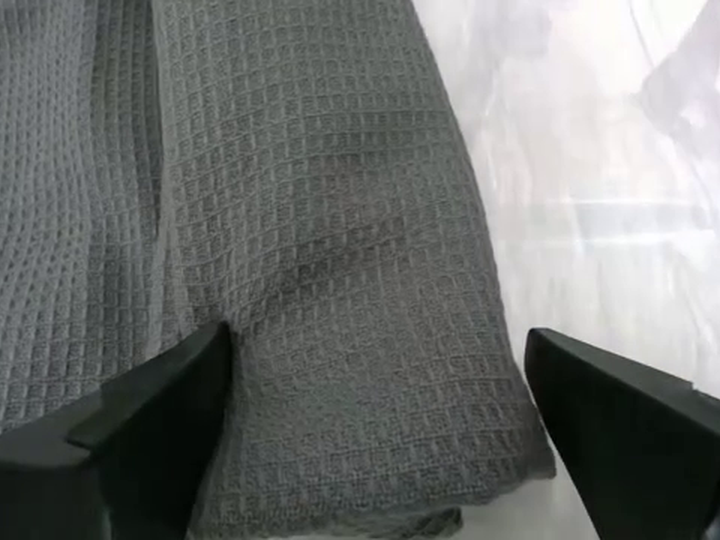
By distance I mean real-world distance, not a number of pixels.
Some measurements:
> Please compute the straight-line distance between the spot at <306, 180> and the spot at <503, 126>.
8.7 centimeters
> Please compute the straight-line distance between the spot at <30, 78> and the spot at <140, 477>.
16.7 centimeters
> Please compute the straight-line distance between the spot at <389, 144> and the spot at <558, 353>.
6.3 centimeters
> What distance separates the spot at <30, 78> from the camera?
16.8 centimeters
> What depth does the camera see the spot at <389, 144> at?
12.2 centimeters
> What's the camera-distance offset of the spot at <306, 180> beyond the spot at <140, 477>?
4.8 centimeters
